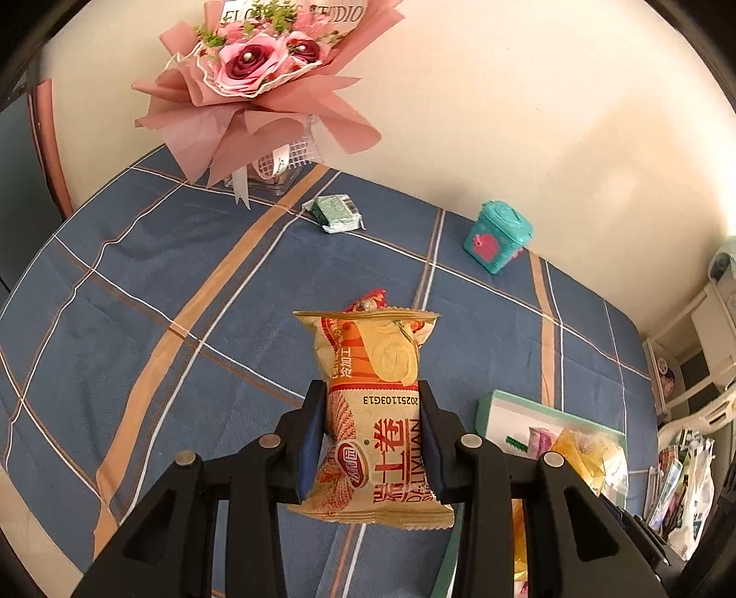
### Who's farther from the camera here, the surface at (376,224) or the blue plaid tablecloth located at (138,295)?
The surface at (376,224) is deeper.

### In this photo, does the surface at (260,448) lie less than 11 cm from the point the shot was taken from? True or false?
True

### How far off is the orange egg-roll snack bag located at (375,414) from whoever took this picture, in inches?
Around 3.6 in.

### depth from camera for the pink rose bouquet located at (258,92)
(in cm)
Roughly 19.0 cm.

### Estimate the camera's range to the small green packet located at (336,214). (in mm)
Depth: 355 mm.

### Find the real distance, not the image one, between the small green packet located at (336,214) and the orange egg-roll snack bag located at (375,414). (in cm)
The distance is about 31.5 cm.

